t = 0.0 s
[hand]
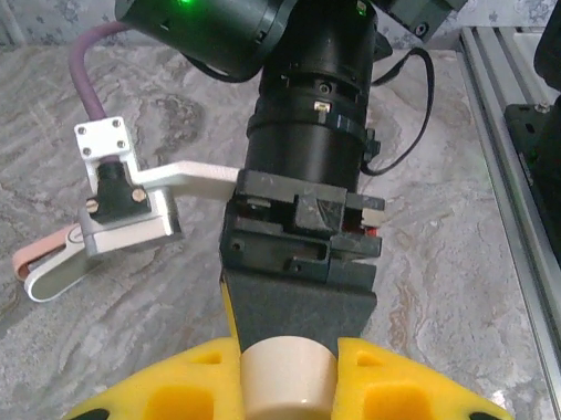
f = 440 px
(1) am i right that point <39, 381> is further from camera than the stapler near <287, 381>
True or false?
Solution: True
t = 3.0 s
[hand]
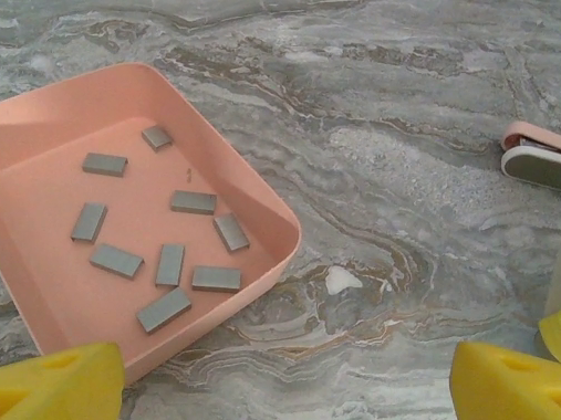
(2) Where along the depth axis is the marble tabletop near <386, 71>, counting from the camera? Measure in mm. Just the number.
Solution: 388
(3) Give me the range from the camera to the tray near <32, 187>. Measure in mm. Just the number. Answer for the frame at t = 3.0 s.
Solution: 270
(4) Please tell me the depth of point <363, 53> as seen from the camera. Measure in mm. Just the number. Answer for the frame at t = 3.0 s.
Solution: 400
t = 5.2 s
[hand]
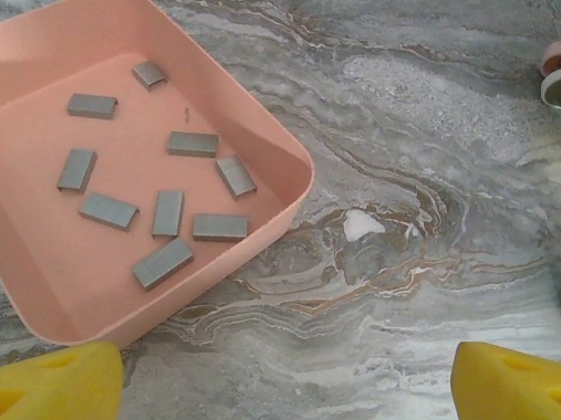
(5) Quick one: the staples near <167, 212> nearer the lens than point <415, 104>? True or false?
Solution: True
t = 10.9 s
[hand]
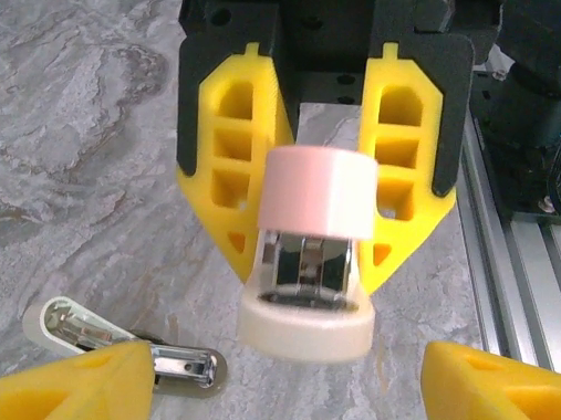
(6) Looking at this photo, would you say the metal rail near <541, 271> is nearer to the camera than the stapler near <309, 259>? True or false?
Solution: False
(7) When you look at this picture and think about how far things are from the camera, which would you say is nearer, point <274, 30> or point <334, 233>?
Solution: point <334, 233>
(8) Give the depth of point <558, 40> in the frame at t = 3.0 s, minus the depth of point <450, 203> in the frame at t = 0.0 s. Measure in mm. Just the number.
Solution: 91
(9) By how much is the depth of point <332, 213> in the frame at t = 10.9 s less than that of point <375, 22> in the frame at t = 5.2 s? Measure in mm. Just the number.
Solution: 233
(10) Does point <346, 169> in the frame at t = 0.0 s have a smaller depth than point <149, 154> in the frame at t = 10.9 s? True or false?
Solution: True
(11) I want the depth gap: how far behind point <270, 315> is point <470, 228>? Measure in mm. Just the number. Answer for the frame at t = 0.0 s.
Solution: 183
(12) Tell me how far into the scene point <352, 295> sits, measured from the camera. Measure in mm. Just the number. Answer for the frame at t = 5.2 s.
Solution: 210
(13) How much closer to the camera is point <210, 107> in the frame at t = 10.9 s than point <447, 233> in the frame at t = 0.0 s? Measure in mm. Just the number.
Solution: 225
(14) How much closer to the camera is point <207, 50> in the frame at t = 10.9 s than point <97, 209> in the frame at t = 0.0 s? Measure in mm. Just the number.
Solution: 61
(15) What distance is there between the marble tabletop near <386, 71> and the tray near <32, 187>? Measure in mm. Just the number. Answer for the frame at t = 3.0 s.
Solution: 298
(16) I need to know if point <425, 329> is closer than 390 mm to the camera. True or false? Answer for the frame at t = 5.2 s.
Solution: True
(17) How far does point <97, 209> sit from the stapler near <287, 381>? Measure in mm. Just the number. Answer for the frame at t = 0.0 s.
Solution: 133
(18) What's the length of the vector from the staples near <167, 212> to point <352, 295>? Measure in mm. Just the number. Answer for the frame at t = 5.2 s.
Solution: 100
